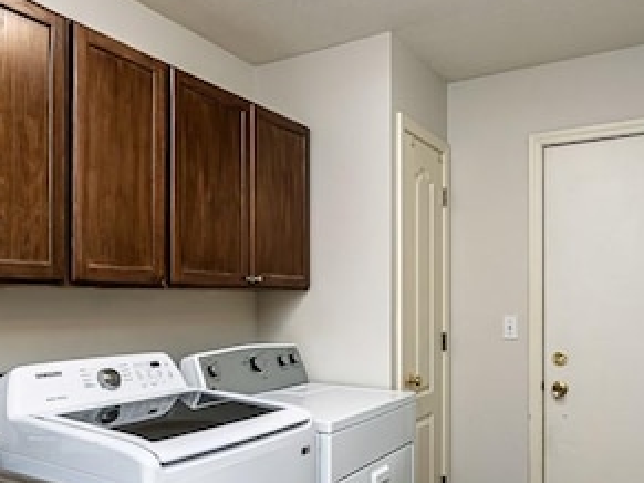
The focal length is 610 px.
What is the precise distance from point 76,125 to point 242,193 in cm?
77

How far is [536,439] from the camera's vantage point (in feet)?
9.53

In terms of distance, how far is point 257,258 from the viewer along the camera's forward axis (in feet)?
8.03

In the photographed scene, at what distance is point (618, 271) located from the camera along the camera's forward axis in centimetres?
284

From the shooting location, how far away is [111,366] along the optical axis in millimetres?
1945

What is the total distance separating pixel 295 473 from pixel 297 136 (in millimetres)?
1552

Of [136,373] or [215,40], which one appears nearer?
[136,373]

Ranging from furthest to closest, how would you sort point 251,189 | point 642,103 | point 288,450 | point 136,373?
point 642,103 > point 251,189 > point 136,373 > point 288,450

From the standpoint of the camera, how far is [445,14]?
2562 millimetres

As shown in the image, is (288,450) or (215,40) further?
(215,40)

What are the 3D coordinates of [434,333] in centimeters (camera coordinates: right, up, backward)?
(55, -47, -303)

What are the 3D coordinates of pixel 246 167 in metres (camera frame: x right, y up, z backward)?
(-0.30, 0.28, -2.41)

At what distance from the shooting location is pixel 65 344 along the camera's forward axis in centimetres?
204

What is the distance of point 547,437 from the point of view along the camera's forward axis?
9.52 ft

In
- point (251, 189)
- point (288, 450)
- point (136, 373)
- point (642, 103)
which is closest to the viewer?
point (288, 450)

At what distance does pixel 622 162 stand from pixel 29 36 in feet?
8.10

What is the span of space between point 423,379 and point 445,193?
98 cm

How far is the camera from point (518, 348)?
301cm

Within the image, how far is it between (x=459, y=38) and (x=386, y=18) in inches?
15.5

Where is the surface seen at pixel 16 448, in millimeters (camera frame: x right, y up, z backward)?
(-833, -565, -1577)

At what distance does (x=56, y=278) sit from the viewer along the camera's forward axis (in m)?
1.64

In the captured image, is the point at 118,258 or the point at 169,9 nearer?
the point at 118,258

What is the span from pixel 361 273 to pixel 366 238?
0.51 ft
